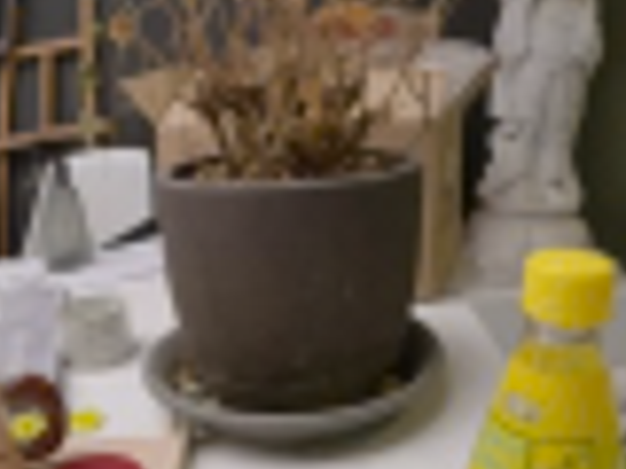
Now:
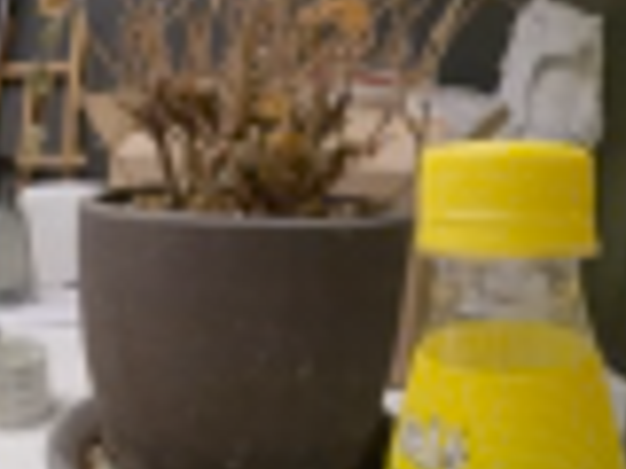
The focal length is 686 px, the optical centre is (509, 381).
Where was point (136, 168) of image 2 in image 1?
[183, 138]
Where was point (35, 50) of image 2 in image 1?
[45, 31]
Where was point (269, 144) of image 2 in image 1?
[307, 122]
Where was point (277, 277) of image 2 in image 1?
[324, 223]
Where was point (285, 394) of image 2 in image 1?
[337, 309]
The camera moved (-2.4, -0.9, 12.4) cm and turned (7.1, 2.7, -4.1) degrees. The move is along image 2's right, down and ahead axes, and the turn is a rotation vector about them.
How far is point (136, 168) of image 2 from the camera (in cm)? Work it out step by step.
In image 1: (183, 138)
Lens distortion: too large to triangulate
Depth by eye ≈ 64.6 cm
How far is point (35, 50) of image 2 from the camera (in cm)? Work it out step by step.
In image 1: (45, 31)
Lens distortion: too large to triangulate
Depth by eye ≈ 178.8 cm
